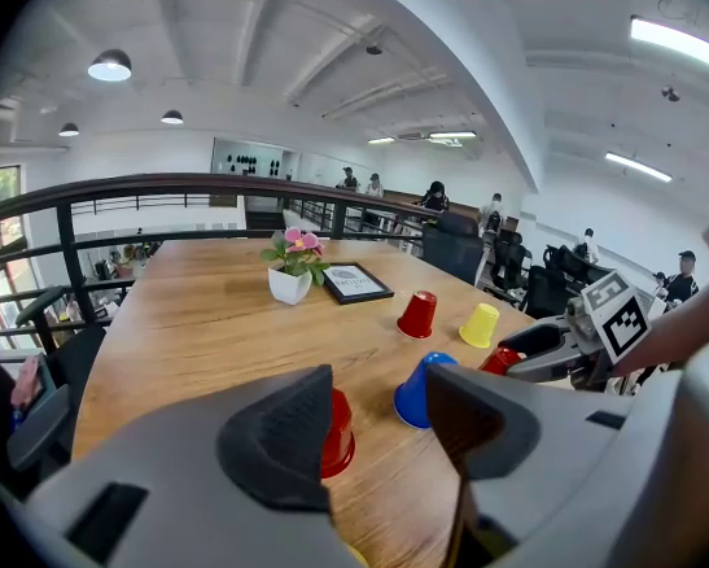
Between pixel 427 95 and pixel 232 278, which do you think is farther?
pixel 427 95

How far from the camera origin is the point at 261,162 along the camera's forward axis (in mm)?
5030

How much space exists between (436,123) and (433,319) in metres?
5.24

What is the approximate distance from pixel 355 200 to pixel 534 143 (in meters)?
3.45

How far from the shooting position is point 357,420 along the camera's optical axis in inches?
8.06

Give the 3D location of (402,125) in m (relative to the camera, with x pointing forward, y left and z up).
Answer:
(4.159, -1.177, 4.236)

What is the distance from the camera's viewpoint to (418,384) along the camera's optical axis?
7.86 inches

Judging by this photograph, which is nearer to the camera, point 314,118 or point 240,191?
point 240,191

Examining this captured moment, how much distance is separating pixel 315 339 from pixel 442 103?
486.7 centimetres

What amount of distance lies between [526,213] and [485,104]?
3.33 meters

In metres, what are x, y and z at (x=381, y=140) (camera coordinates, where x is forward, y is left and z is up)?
(4.977, -0.725, 4.313)

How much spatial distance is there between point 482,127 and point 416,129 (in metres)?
1.72

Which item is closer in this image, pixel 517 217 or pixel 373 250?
pixel 373 250

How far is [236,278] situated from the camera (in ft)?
1.44

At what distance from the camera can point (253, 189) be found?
0.71 m

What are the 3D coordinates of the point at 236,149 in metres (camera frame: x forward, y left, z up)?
(4.463, 3.443, 3.693)

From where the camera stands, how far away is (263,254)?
1.092 feet

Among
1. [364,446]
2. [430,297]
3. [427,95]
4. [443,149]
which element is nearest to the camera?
[364,446]

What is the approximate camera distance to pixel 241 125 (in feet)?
12.56

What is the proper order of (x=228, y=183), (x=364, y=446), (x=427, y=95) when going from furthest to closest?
(x=427, y=95)
(x=228, y=183)
(x=364, y=446)

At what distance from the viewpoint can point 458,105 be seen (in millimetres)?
2680

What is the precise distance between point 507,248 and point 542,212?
8.685 feet

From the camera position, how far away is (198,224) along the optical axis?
400.9 centimetres
